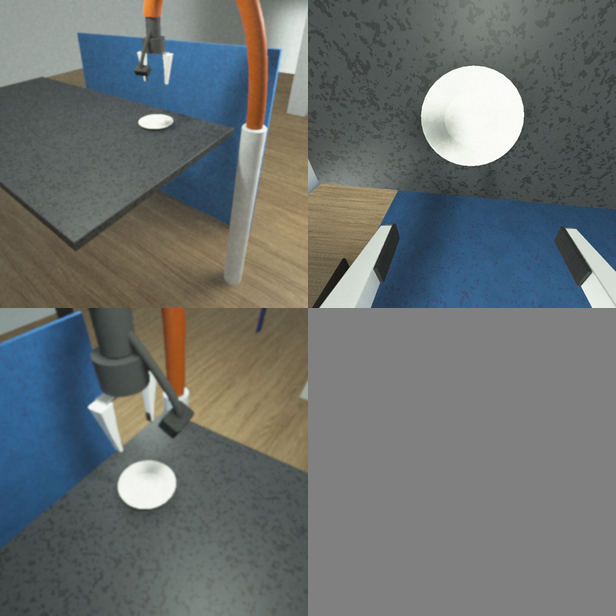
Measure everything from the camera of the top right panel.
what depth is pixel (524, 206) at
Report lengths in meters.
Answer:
0.788 metres
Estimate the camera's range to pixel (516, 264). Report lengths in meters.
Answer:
0.550 metres
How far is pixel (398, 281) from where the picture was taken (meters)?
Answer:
0.473 metres
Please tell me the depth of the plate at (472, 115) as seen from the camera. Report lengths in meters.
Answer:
0.231 metres
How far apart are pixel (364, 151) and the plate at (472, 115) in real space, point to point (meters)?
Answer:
0.192 metres
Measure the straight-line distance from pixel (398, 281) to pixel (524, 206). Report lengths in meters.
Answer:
0.606 metres
